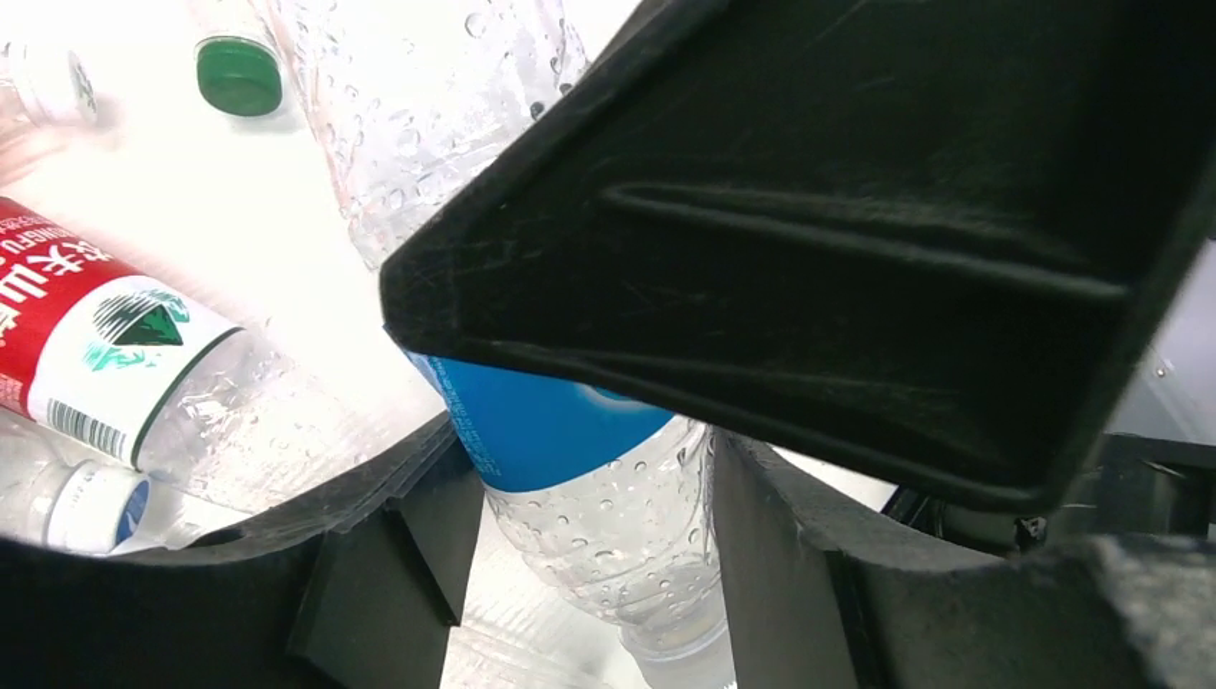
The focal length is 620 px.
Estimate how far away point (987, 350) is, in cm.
5.7
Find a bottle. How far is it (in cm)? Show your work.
Pixel: (132, 369)
Edge pixels: (112, 456), (196, 303)
Apparent span = √((196 − 112)² + (456 − 303)²) = 175 px
Actual span ≈ 6.0 cm
Depth = focal length × actual span ÷ apparent span = 620 × 6.0 ÷ 175 = 21.3 cm
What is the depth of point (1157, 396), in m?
0.524
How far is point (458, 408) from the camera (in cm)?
11.3
